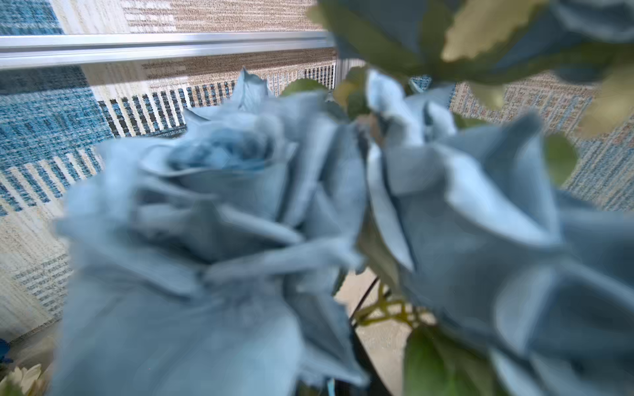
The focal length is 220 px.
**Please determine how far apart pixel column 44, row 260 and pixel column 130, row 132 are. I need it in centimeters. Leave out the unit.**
24.4

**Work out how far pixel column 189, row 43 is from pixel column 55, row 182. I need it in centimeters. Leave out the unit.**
29.2

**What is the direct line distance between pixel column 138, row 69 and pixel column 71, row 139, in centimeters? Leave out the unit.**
14.3

